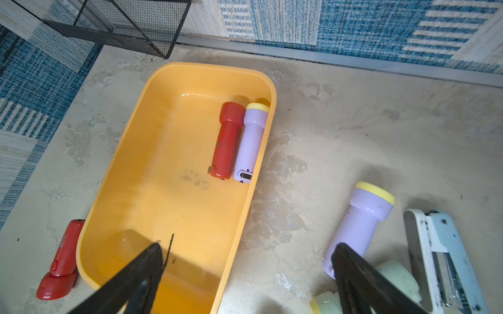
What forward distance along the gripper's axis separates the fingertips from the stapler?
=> ~65 millimetres
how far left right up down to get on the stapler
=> Right: 221 millimetres, then down: 112 millimetres
